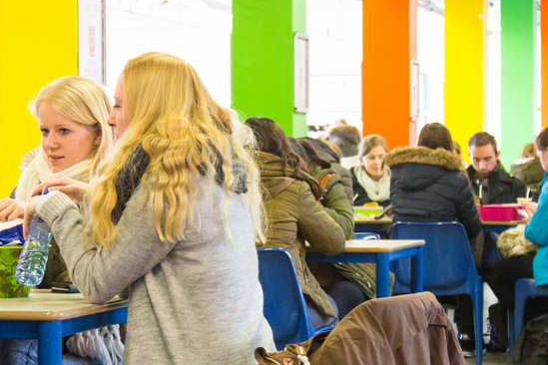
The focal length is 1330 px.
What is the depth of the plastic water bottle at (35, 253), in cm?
294.9
